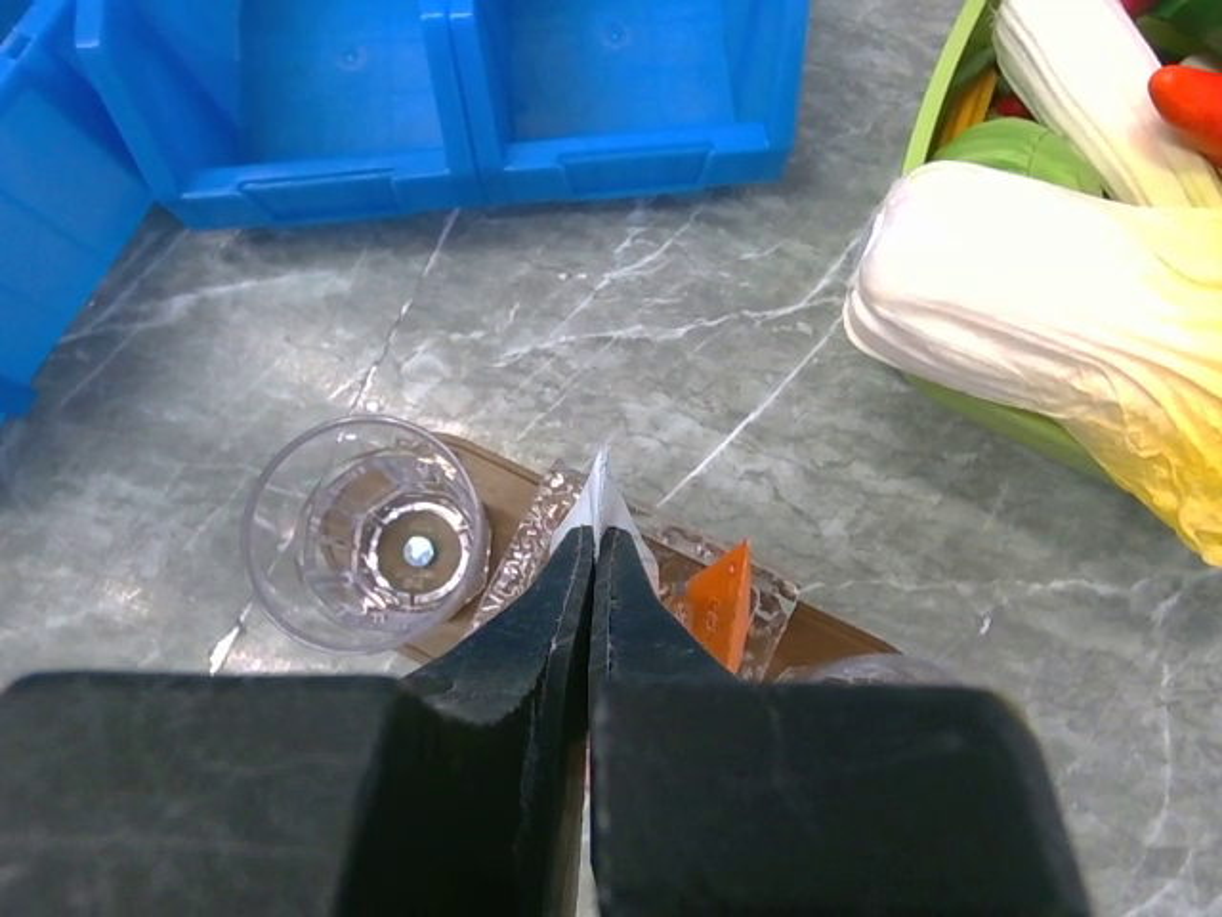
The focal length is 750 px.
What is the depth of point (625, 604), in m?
0.10
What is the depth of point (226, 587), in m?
0.37
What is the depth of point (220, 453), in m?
0.38
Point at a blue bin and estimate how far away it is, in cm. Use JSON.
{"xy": [264, 113], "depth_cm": 41.8}
